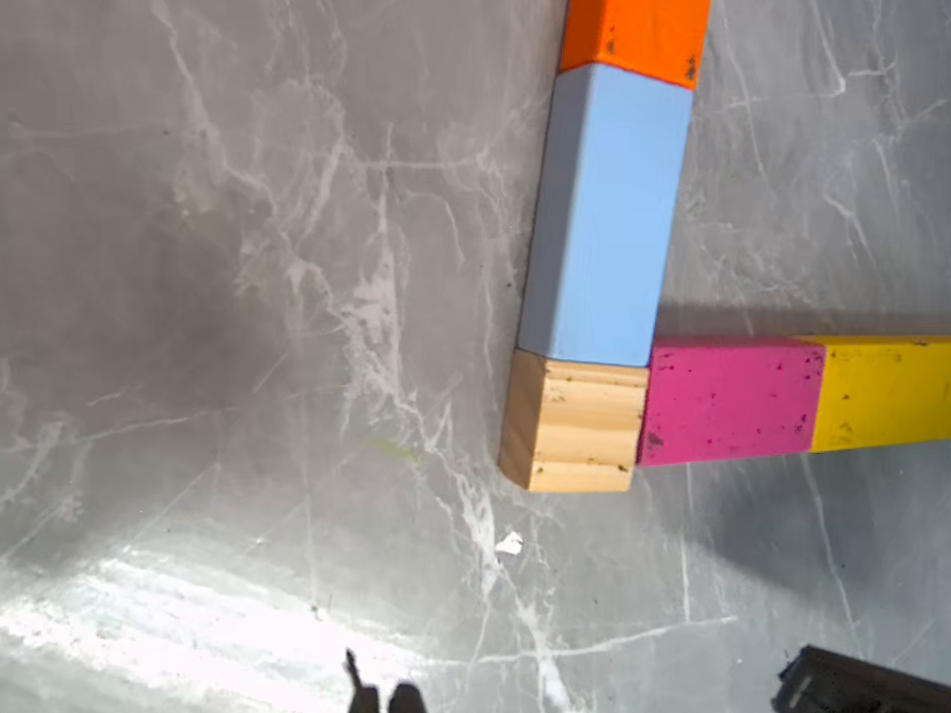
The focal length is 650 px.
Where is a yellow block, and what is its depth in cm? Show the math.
Location: (906, 388)
Edges: (910, 337), (916, 441)
Size in the image = sqrt((916 - 910)^2 + (441 - 337)^2) = 104 px
True size: about 3.2 cm
Depth = focal length * true size / size in the image = 650 * 3.2 / 104 = 20.0 cm
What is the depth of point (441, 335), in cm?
15.1
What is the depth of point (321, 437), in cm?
14.5
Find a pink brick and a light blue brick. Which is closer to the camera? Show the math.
Pink brick: pixel (732, 396), depth: about 16.8 cm
Light blue brick: pixel (621, 116), depth: about 14.2 cm
Compare the depths: 14.2 < 16.8
Closer: light blue brick
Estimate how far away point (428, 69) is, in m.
0.140
